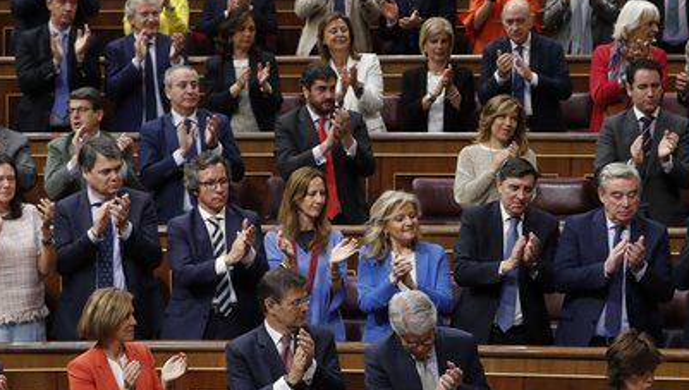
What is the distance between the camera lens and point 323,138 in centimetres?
1864

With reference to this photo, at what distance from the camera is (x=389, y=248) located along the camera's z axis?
635 inches

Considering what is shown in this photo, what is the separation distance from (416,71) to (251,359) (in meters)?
5.11

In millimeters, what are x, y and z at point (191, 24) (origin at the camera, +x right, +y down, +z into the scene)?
(-674, -750, 22116)

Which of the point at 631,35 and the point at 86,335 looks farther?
the point at 631,35

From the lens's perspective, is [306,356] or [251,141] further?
[251,141]

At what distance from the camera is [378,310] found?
52.7 feet

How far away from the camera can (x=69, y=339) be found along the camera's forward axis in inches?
659

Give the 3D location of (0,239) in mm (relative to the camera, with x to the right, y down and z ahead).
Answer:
(-1137, 148, 16614)

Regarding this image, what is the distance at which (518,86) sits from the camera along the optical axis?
64.8ft

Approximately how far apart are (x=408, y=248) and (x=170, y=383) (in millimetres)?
997

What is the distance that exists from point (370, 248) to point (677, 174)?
6.65 ft

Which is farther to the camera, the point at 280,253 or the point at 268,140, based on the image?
the point at 268,140

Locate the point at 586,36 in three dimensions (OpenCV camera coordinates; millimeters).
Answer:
(1025, -669, 21201)

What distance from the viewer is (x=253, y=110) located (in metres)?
20.0

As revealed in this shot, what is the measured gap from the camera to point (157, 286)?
17045mm

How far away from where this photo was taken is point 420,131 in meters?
19.9

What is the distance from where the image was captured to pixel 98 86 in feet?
67.7

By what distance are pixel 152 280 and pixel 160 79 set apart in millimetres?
3074

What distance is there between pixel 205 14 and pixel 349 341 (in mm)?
4440

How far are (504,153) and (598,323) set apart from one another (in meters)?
1.66
